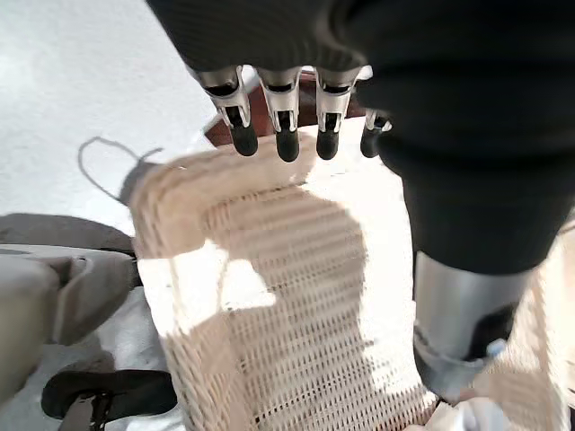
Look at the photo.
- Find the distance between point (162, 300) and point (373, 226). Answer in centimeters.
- around 21.6 centimeters
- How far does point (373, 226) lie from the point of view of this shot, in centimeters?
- around 30.4 centimeters
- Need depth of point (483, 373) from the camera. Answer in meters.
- around 0.334 meters
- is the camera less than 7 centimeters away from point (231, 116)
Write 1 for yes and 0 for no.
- 0
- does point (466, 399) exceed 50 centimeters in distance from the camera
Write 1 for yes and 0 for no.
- 0
